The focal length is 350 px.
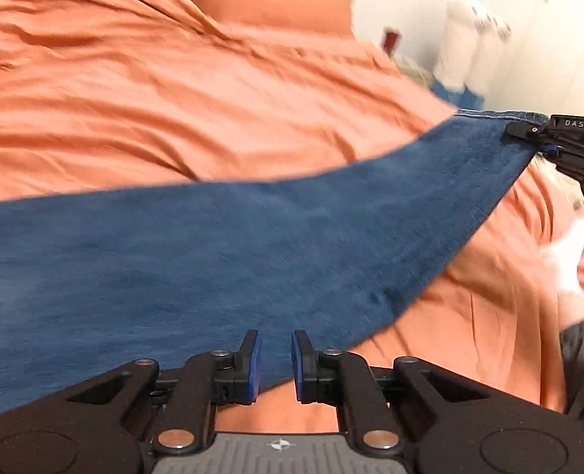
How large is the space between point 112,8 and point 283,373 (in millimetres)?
930

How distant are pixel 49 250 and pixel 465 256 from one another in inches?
17.72

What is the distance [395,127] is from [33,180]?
0.599 meters

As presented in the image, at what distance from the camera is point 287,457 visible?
5.4 centimetres

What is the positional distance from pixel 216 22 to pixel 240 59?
24.3cm

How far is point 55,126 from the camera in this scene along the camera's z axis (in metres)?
0.374

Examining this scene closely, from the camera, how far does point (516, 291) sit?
14.20 inches

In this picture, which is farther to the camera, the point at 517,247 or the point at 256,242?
the point at 517,247

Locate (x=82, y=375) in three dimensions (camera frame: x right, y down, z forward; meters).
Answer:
(-0.136, 0.089, 0.184)

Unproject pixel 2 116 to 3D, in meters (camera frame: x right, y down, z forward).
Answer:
(-0.444, -0.196, 0.374)

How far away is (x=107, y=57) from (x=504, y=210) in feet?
2.756

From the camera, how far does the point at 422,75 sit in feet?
5.204

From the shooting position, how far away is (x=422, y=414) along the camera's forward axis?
7.0cm

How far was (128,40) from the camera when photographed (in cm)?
67.0

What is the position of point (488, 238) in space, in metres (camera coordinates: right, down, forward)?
(0.276, -0.001, 0.434)

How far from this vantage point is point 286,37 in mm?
931

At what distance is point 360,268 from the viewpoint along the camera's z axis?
1.109 ft

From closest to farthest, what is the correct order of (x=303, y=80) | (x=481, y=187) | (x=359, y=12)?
(x=481, y=187), (x=303, y=80), (x=359, y=12)

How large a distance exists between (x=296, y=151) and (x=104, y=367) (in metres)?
0.361

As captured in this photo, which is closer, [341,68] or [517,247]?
[517,247]

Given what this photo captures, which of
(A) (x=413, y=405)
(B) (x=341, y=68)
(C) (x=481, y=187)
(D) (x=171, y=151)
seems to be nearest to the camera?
(A) (x=413, y=405)

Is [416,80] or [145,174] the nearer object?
[145,174]

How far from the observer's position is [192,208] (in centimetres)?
33.7
